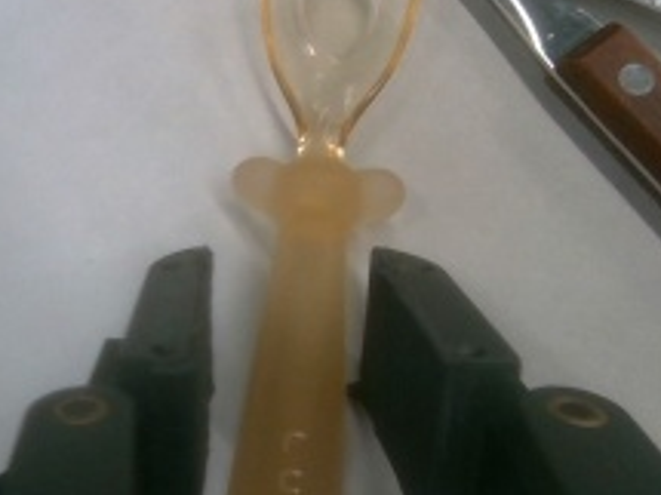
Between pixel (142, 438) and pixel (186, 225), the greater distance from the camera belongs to pixel (186, 225).
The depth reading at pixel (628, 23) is 12.9 centimetres.
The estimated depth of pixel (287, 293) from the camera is 10.5 centimetres.
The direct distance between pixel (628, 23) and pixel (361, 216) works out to 6.3 centimetres.
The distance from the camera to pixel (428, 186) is 12.1 centimetres.
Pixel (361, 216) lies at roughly 11.0 centimetres from the camera.
